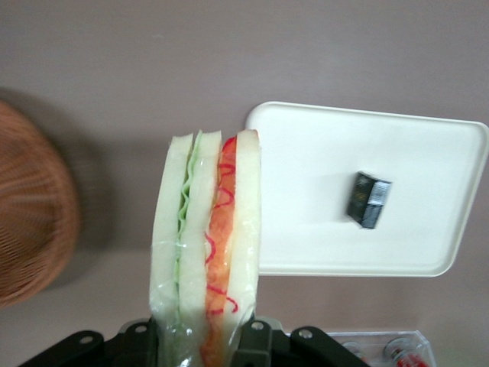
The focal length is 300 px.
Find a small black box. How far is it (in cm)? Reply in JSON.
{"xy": [368, 200], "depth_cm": 40.7}
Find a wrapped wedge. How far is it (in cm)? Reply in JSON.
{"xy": [205, 245], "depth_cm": 12.5}
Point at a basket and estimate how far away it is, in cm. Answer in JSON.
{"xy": [31, 214], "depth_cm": 40.1}
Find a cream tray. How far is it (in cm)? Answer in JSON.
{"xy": [306, 191], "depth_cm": 45.2}
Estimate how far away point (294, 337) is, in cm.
10.5
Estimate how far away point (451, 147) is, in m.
0.459
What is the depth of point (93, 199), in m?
0.419
